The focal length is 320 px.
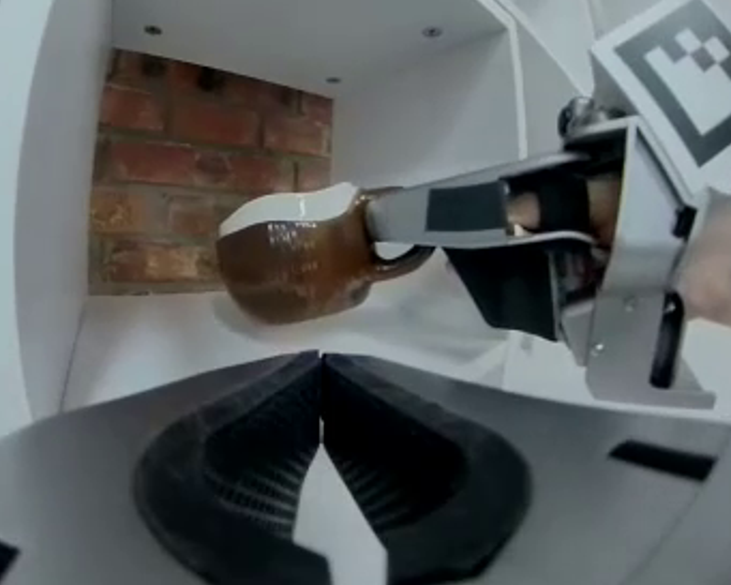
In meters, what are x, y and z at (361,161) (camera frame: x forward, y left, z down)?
(0.320, 0.002, -0.135)

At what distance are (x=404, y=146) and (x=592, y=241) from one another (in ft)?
0.67

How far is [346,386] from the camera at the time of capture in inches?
3.96

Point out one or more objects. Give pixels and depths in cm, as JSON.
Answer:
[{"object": "brick wall", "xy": [200, 172], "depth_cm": 33.4}]

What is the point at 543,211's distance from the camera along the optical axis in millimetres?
123

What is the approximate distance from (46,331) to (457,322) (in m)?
0.26

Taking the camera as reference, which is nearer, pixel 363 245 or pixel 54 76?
pixel 54 76

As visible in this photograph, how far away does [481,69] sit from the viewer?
207 millimetres

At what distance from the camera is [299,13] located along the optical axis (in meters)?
0.17

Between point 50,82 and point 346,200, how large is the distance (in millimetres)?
142

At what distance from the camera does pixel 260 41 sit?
0.20m

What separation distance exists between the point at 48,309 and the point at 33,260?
0.03m

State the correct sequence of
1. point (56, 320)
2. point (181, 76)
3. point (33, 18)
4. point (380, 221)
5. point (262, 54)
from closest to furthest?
point (33, 18) < point (56, 320) < point (380, 221) < point (262, 54) < point (181, 76)

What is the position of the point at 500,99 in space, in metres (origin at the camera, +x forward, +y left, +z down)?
(0.205, -0.106, -0.135)

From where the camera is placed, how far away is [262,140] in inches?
14.71

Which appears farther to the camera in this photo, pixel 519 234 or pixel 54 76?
pixel 519 234

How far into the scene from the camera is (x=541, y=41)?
221 millimetres

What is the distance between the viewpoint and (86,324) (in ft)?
0.61
